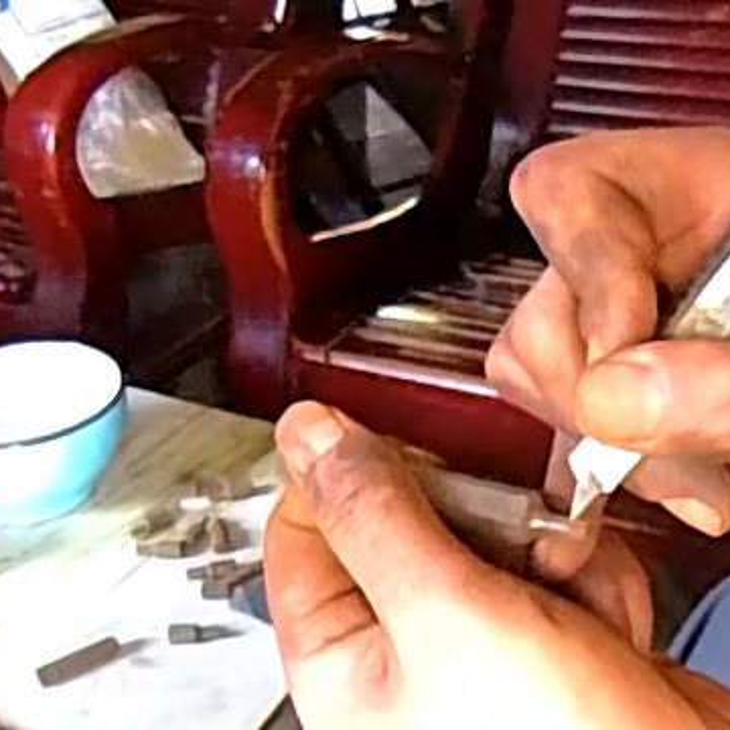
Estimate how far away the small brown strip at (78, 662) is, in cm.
63.0
